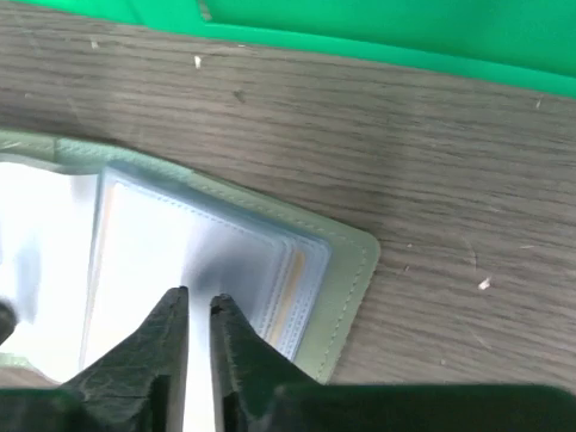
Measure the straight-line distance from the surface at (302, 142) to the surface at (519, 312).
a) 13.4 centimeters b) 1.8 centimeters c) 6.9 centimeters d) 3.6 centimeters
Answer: c) 6.9 centimeters
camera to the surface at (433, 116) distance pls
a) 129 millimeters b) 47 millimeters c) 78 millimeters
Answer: a) 129 millimeters
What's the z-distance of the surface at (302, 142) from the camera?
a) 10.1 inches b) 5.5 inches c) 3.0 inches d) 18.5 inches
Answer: b) 5.5 inches
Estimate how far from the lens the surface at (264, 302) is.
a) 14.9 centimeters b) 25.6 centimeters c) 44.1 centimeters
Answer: a) 14.9 centimeters
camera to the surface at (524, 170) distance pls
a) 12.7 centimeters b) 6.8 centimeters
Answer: a) 12.7 centimeters
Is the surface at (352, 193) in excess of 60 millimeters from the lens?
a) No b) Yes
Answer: b) Yes
